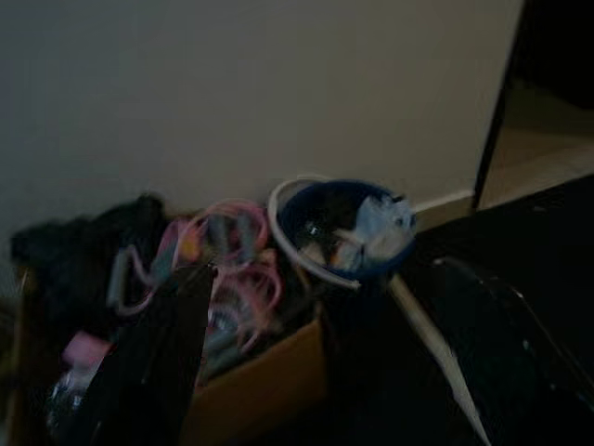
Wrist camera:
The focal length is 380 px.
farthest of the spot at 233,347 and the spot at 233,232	The spot at 233,232.
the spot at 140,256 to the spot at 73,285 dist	0.129m.
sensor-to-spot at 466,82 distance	0.913m.
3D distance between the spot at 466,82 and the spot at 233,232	0.660m.
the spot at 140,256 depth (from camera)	0.729m.
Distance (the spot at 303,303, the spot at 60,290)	0.461m.
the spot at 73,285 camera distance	0.705m.
